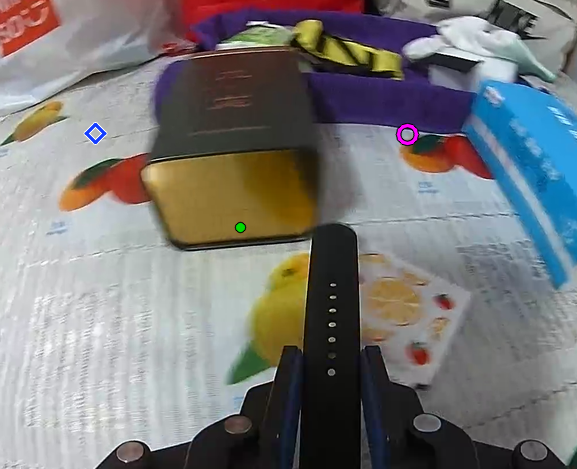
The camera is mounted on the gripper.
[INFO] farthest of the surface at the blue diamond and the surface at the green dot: the surface at the blue diamond
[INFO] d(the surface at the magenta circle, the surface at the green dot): 15.8 centimetres
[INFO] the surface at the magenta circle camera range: 25.6 centimetres
